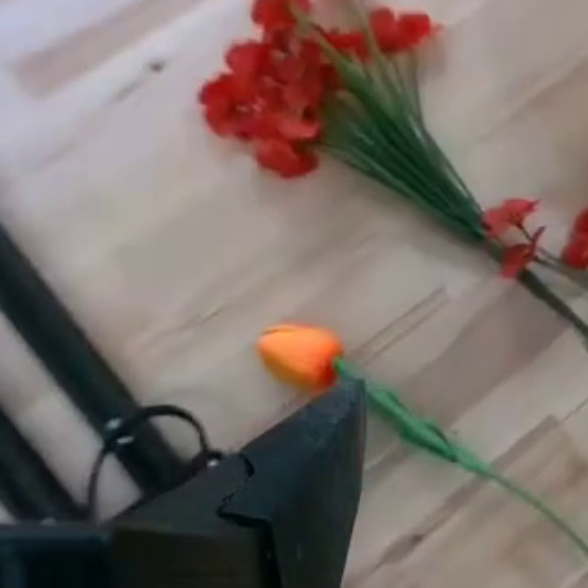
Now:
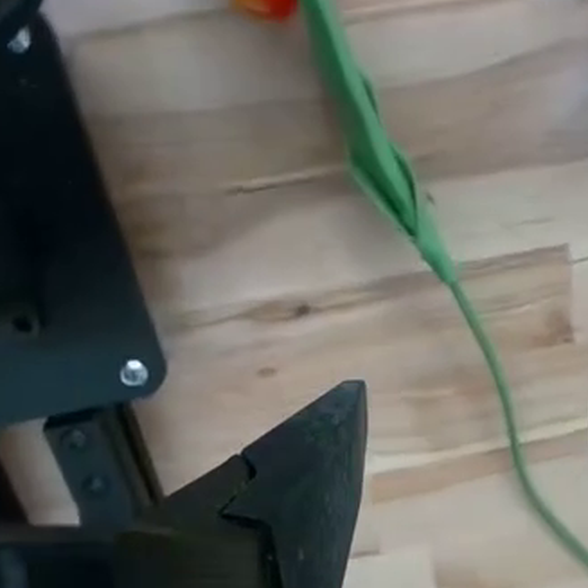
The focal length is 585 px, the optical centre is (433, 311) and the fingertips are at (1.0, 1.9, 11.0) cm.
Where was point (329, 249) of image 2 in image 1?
[415, 492]
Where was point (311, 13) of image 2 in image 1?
[348, 375]
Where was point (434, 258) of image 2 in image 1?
[474, 467]
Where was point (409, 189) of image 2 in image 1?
[439, 436]
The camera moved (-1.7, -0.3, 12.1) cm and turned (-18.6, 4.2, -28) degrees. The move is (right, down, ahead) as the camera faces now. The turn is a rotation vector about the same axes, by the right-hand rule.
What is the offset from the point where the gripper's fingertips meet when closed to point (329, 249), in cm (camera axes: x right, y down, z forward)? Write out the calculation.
In image 1: (415, 492)
Lens distortion: small, but the shift is too small to rely on once the turn is undone
Depth ≈ 21.5 cm
Right of the camera = (x - centre x) * depth / focal length = (329 - 433) * 21.5 / 585 = -3.8 cm
Down from the camera = (y - centre y) * depth / focal length = (249 - 311) * 21.5 / 585 = -2.3 cm
From the fingertips = (right, down, depth) - fingertips = (-3.8, -2.3, 21.5) - (1.0, 1.9, 11.0) = (-4.8, -4.2, 10.5) cm
Between the fingers? no
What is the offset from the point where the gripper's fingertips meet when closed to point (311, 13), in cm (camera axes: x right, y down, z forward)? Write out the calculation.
In image 1: (348, 375)
Lens distortion: small
Corrected for the turn = (348, 375) rotated by (18.6, -4.2, 28) degrees = (328, 129)
Shift in y = 129 - 13 = 116 px
Pixels from centre = 129 - 311 = -182 px
Depth = (focal length * move down - pixels from centre * move ahead) / shift = (585 * (-0.3) - (-182) * 12.1) / 116 = (-175.5 - (-2202.2)) / 116 = 2026.7 / 116 = 17.5 cm
Right of the camera ≈ -3.7 cm
Down from the camera ≈ -9.1 cm
From the fingertips = (right, down, depth) - fingertips = (-3.7, -9.1, 17.5) - (1.0, 1.9, 11.0) = (-4.7, -11.0, 6.5) cm
Between the fingers? no
